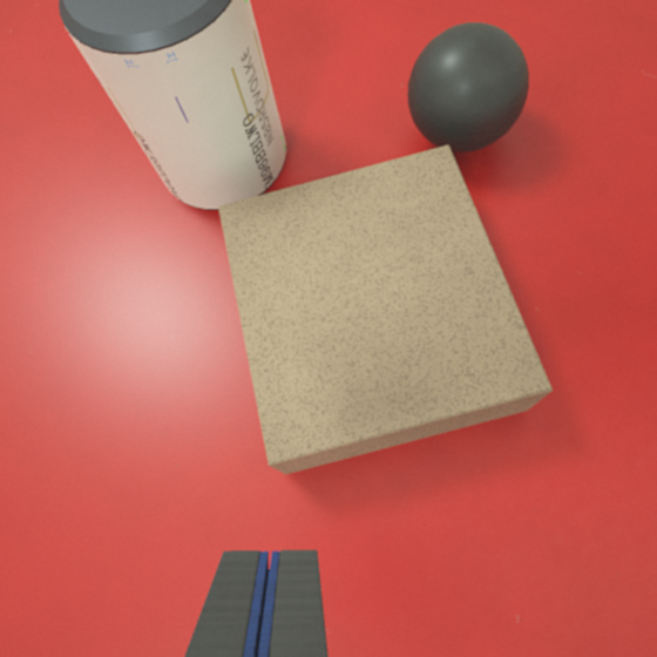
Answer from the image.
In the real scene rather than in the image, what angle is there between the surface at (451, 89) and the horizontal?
49 degrees

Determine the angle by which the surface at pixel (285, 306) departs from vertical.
90 degrees

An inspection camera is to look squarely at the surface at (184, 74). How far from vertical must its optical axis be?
90 degrees

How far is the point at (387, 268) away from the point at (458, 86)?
94 millimetres

